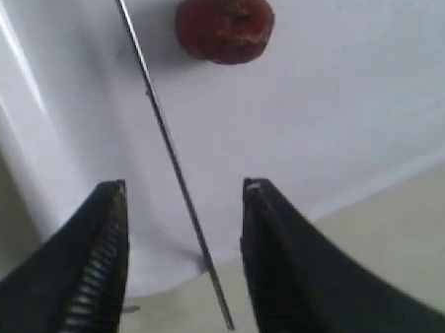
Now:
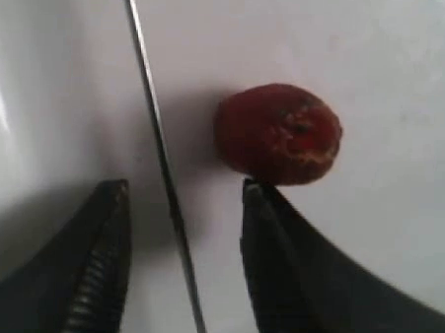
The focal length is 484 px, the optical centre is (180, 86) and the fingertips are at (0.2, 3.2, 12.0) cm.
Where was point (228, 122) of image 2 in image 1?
[185, 18]
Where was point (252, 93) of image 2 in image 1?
out of view
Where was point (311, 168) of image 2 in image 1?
[248, 48]
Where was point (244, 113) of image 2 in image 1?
[196, 9]
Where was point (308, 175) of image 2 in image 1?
[247, 54]
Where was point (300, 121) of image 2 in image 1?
[239, 10]
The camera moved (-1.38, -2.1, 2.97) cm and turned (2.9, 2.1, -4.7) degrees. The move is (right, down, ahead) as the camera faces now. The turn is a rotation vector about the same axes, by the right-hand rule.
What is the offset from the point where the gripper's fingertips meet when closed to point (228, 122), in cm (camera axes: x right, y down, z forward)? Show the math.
In image 1: (185, 18)
Lens distortion: small
Corrected for the turn = (185, 18) rotated by (-2.9, -2.1, 4.7) degrees = (172, 43)
Shift in y = 43 - 122 = -79 px
Pixels from centre = 43 - 86 = -43 px
Depth = (focal length * move down - pixels from centre * move ahead) / shift = (484 * (-2.1) - (-43) * 2.97) / (-79) = (-1016.4 - (-127.71)) / (-79) = -888.69 / (-79) = 11.2 cm
Right of the camera = (x - centre x) * depth / focal length = (228 - 180) * 11.2 / 484 = 1.1 cm
Down from the camera = (y - centre y) * depth / focal length = (122 - 86) * 11.2 / 484 = 0.8 cm
Offset = (right, down, depth) - fingertips = (1.1, 0.8, 11.2) - (0.2, 3.2, 12.0) = (0.9, -2.4, -0.8) cm
Between the fingers? no
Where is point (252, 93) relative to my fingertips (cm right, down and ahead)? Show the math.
In image 1: out of view, so can't triangulate
Estimated depth: about 11.7 cm
Right of the camera = (x - centre x) * depth / focal length = (252 - 180) * 11.7 / 484 = 1.7 cm
Down from the camera = (y - centre y) * depth / focal length = (93 - 86) * 11.7 / 484 = 0.2 cm
Offset = (right, down, depth) - fingertips = (1.7, 0.2, 11.7) - (0.2, 3.2, 12.0) = (1.5, -3.0, -0.3) cm
Between the fingers? no
